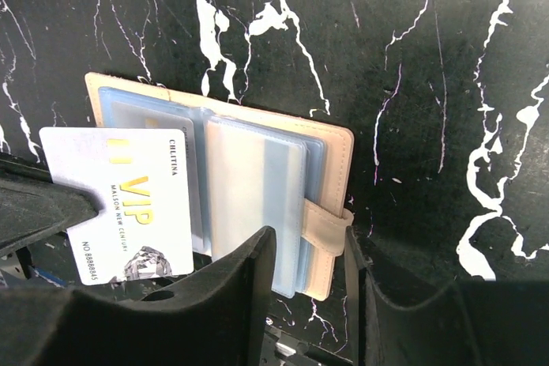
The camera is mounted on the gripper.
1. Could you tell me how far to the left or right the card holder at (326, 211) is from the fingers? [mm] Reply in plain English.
About 8 mm to the right, I think.
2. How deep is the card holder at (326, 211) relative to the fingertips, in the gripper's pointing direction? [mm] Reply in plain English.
Still 17 mm.
